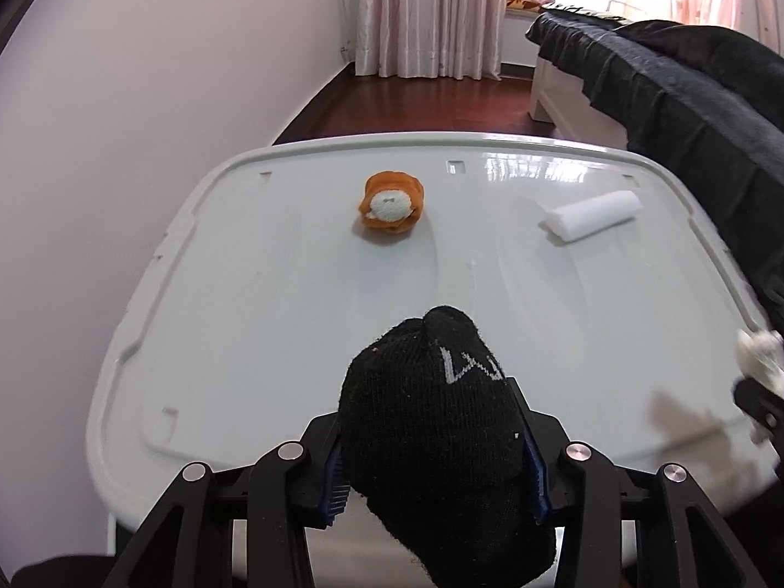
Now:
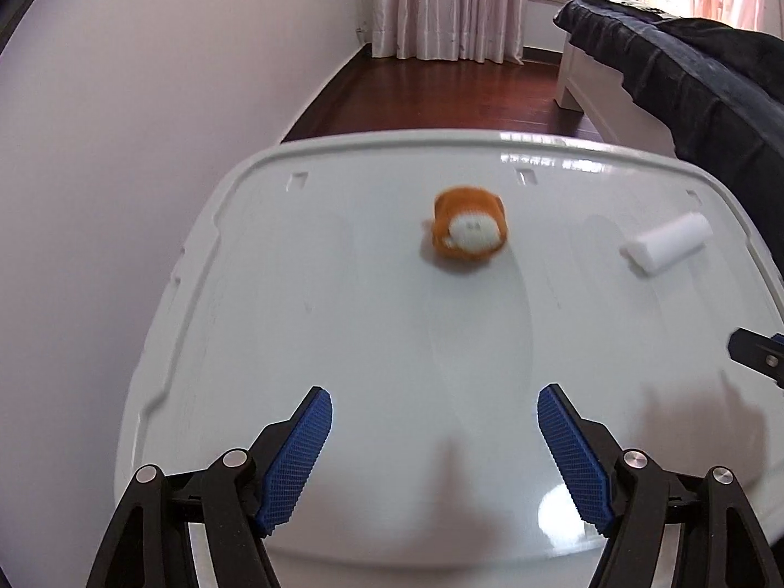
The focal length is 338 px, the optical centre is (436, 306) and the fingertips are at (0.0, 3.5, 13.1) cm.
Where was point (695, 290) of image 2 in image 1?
[620, 256]
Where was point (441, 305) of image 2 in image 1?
[363, 267]
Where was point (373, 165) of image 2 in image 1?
[327, 164]
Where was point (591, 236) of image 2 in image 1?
[512, 212]
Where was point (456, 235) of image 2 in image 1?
[376, 209]
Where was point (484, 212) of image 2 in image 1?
[400, 189]
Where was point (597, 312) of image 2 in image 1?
[507, 273]
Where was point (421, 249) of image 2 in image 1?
[353, 226]
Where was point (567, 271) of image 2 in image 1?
[481, 239]
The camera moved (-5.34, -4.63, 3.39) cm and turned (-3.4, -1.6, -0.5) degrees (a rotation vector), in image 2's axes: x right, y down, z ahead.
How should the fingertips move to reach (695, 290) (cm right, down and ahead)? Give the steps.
Same point in image 1: (620, 256)
Lens distortion: too large to triangulate
Depth by eye ≈ 23.6 cm
Right of the camera ≈ 23.3 cm
Down from the camera ≈ -1.5 cm
Offset = (right, down, depth) - fingertips = (23.3, -1.5, 23.6) - (0.0, 3.5, 13.1) = (23.3, -5.0, 10.5) cm
Between the fingers? no
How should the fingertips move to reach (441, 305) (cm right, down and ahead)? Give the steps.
Same point in image 1: (363, 267)
Lens distortion: small
Corrected for the turn = (363, 267) rotated by (3.4, 1.6, 0.5) degrees = (373, 246)
Disparity in x = 373 - 441 = -68 px
Pixels from centre = 373 - 436 = -63 px
Depth = (focal length · move right - pixels from centre · move ahead) / disparity = (338 · (-5.34) - (-63) · 3.39) / (-68) = (-1804.92 - (-213.57)) / (-68) = -1591.35 / (-68) = 23.4 cm
Right of the camera = (x - centre x) · depth / focal length = (441 - 436) · 23.4 / 338 = 0.3 cm
Down from the camera = (y - centre y) · depth / focal length = (305 - 306) · 23.4 / 338 = -0.1 cm
Offset = (right, down, depth) - fingertips = (0.3, -0.1, 23.4) - (0.0, 3.5, 13.1) = (0.3, -3.6, 10.3) cm
Between the fingers? no
